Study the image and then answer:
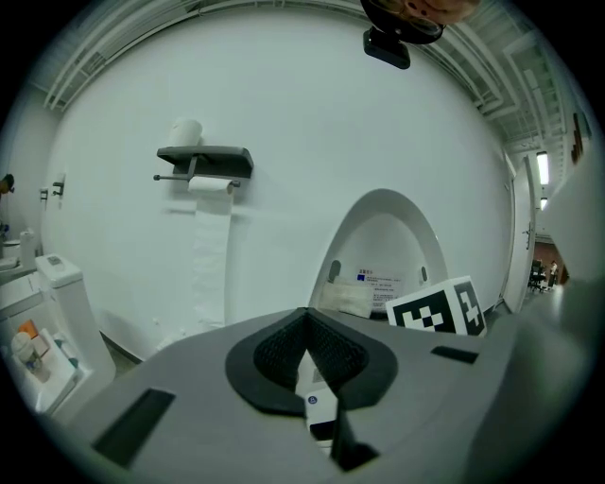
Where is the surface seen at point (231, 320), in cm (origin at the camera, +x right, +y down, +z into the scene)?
(-23.8, 26.5, 41.0)

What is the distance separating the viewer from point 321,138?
0.397 m

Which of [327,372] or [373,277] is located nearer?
[327,372]

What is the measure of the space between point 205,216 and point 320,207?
0.321 meters

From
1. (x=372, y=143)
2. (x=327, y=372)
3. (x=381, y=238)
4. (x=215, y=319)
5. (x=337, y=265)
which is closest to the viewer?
(x=327, y=372)

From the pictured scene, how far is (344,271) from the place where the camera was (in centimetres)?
26.4

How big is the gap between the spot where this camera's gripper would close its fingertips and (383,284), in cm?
24.6

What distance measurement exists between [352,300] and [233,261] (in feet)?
1.115

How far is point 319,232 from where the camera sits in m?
0.419

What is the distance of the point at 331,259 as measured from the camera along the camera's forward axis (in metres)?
0.254

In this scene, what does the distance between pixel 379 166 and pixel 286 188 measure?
33.0 cm

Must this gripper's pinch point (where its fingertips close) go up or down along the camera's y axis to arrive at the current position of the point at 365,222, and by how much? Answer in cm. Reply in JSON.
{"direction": "up", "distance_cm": 9.4}

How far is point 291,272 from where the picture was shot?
420 millimetres

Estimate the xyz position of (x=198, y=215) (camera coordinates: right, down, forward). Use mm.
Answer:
(-272, -70, 323)

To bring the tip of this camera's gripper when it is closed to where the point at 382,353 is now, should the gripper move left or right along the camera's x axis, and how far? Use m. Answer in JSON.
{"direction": "right", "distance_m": 0.028}

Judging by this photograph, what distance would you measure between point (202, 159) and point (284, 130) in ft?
0.850

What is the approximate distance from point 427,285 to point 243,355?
1.495 ft

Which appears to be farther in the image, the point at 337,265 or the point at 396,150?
the point at 396,150

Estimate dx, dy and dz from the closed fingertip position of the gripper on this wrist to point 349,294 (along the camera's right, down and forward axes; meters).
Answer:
(0.066, 0.031, 0.102)

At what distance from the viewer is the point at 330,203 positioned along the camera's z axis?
0.417 metres

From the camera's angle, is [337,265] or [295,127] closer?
[337,265]

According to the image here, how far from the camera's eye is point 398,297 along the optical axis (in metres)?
0.287

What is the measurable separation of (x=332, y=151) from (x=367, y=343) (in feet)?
1.596

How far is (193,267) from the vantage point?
0.330 m

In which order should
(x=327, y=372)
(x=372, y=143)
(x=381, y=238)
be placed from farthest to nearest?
1. (x=372, y=143)
2. (x=381, y=238)
3. (x=327, y=372)

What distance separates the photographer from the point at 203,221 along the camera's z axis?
0.327 metres

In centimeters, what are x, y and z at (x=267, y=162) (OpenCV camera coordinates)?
(-10.3, -23.7, 38.6)
